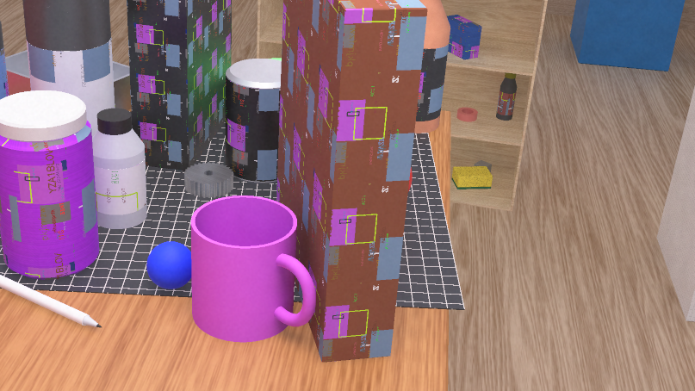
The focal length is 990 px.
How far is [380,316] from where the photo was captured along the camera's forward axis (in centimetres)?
74.2

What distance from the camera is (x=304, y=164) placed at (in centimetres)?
77.5

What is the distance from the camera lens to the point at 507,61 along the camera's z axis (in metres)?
2.558

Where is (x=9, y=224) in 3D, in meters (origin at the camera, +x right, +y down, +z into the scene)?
(-0.276, 0.023, 0.800)

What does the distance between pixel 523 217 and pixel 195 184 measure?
180.2 centimetres

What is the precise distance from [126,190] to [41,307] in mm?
143

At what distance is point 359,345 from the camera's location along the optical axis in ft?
2.463

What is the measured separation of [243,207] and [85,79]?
8.47 inches

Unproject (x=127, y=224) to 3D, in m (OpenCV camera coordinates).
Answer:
(-0.202, 0.027, 0.905)

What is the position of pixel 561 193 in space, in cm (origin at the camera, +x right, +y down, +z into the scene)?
(60.2, -0.6, 279.3)

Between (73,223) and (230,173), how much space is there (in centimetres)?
21.3

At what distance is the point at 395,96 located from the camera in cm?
65.6

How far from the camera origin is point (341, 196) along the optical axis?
0.684m

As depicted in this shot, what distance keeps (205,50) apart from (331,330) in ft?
1.292

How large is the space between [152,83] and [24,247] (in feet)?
0.788

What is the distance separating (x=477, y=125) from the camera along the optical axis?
2.672 meters

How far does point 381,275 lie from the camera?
724 mm

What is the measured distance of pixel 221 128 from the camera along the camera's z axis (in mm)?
1112
